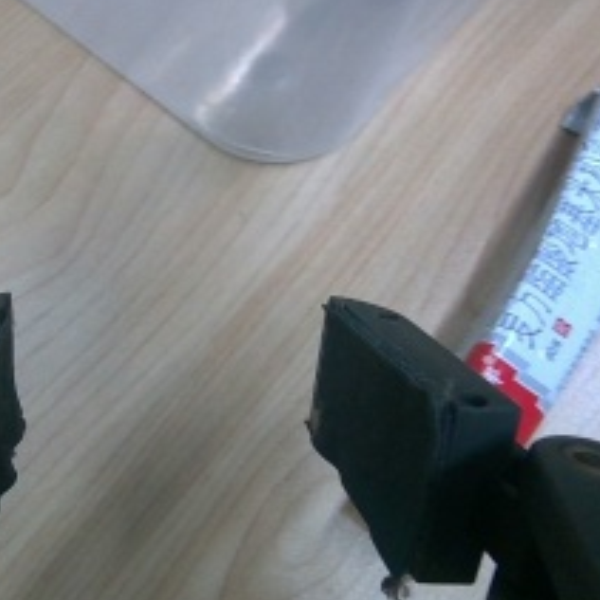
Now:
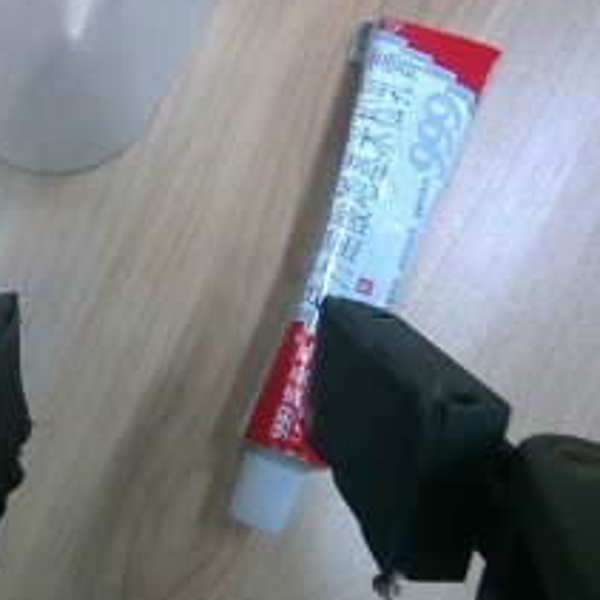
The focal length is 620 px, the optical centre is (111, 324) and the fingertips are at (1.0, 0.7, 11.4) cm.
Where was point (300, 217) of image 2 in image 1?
[489, 256]
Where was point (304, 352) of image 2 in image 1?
[491, 374]
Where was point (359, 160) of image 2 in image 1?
[574, 208]
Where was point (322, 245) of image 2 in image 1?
[525, 278]
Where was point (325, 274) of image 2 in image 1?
[524, 304]
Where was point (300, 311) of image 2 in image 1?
[492, 334]
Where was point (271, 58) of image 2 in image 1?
[485, 108]
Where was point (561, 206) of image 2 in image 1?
out of view
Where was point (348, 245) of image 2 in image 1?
[551, 284]
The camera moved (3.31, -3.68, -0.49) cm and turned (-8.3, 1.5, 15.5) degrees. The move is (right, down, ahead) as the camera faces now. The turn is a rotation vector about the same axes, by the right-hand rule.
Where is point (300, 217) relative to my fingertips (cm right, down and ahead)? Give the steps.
In image 1: (489, 256)
Lens distortion: small
Corrected for the turn = (489, 256) rotated by (8.3, -1.5, -15.5) degrees = (437, 66)
Parallax in y = 66 − 217 = -151 px
Pixels from centre = 66 − 324 = -258 px
Depth = (focal length × move down − pixels from centre × move ahead) ÷ parallax = (620 × (-3.68) − (-258) × (-0.49)) ÷ (-151) = (-2281.6 − 126.42) ÷ (-151) = -2408.02 ÷ (-151) = 15.9 cm
Right of the camera = (x − centre x) × depth ÷ focal length = (300 − 111) × 15.9 ÷ 620 = 4.8 cm
Down from the camera = (y − centre y) × depth ÷ focal length = (217 − 324) × 15.9 ÷ 620 = -2.7 cm
Offset = (right, down, depth) − fingertips = (4.8, -2.7, 15.9) − (1.0, 0.7, 11.4) = (3.8, -3.4, 4.5) cm
Would the fingertips close on that exact spot? no
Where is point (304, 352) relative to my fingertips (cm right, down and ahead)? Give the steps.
In image 1: (491, 374)
Lens distortion: small
Corrected for the turn = (491, 374) rotated by (8.3, -1.5, -15.5) degrees = (461, 184)
Parallax in y = 184 − 352 = -168 px
Pixels from centre = 184 − 324 = -140 px
Depth = (focal length × move down − pixels from centre × move ahead) ÷ parallax = (620 × (-3.68) − (-140) × (-0.49)) ÷ (-168) = (-2281.6 − 68.6) ÷ (-168) = -2350.2 ÷ (-168) = 14.0 cm
Right of the camera = (x − centre x) × depth ÷ focal length = (304 − 111) × 14.0 ÷ 620 = 4.4 cm
Down from the camera = (y − centre y) × depth ÷ focal length = (352 − 324) × 14.0 ÷ 620 = 0.6 cm
Offset = (right, down, depth) − fingertips = (4.4, 0.6, 14.0) − (1.0, 0.7, 11.4) = (3.4, -0.1, 2.6) cm
Would the fingertips close on that exact spot? no
